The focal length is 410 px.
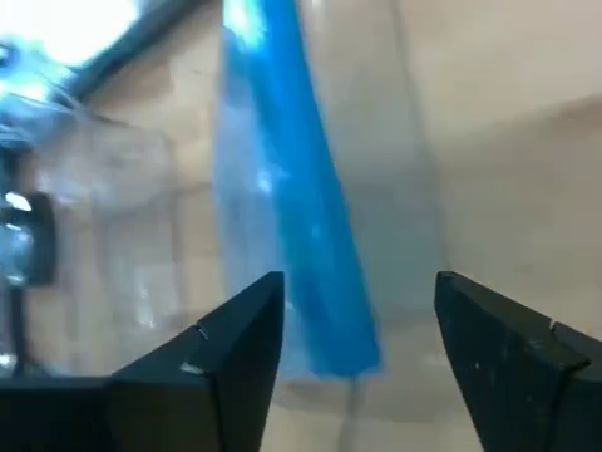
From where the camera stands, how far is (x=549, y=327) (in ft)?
0.229

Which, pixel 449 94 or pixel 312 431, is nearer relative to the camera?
pixel 449 94

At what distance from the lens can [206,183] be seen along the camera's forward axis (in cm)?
32.4

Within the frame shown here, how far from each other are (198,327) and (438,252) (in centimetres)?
13.8

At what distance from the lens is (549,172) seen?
15.3 cm

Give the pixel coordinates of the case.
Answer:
(296,188)

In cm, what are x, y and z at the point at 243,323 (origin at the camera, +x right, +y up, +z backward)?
(-1.0, -1.8, -7.7)

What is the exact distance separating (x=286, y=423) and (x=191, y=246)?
6.17 inches

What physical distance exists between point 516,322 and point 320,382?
0.184 m

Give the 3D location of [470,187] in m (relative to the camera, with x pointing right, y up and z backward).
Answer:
(0.075, 0.017, -0.175)

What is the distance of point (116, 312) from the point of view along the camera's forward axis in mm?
448

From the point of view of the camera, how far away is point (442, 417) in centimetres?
18.4

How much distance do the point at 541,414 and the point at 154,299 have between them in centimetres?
36.9

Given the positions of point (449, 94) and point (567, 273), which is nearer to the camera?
point (567, 273)

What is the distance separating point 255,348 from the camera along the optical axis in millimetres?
79

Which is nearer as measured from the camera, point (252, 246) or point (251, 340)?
point (251, 340)

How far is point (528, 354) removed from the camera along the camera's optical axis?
0.209 ft

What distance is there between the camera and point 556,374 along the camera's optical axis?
0.189 ft
